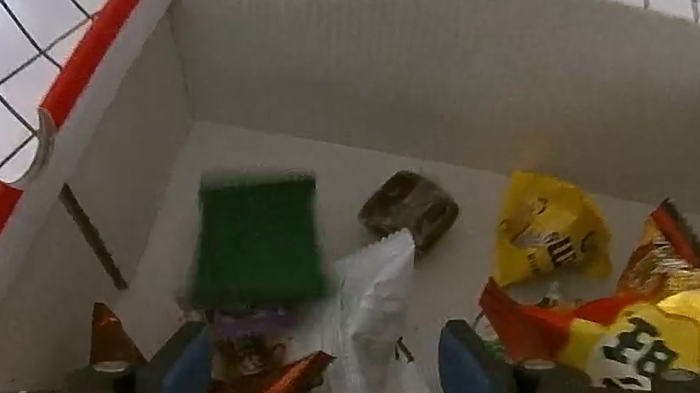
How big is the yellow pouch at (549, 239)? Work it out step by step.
Actual size ~ 4.2 cm
Edges: (546, 174), (551, 276)
Size in the image = sqrt((551 - 546)**2 + (276 - 174)**2) = 102 px
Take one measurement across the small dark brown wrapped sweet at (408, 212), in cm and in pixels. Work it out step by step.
Actual size ~ 3.3 cm
Edges: (379, 187), (440, 240)
Size in the image = sqrt((440 - 379)**2 + (240 - 187)**2) = 81 px
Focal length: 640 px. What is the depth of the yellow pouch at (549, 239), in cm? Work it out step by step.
Distance from the camera = focal length * actual size / size in the image = 640 * 4.2 / 102 = 26.4 cm
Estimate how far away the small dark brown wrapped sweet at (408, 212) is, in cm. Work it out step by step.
Distance from the camera = focal length * actual size / size in the image = 640 * 3.3 / 81 = 26.1 cm
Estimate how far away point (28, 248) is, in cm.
17.9
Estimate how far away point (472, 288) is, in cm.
25.8
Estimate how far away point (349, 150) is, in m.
0.297
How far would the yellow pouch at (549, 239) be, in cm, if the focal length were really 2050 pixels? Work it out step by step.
Distance from the camera = focal length * actual size / size in the image = 2050 * 4.2 / 102 = 84.4 cm
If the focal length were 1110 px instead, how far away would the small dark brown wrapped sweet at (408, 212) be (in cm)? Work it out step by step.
Distance from the camera = focal length * actual size / size in the image = 1110 * 3.3 / 81 = 45.2 cm
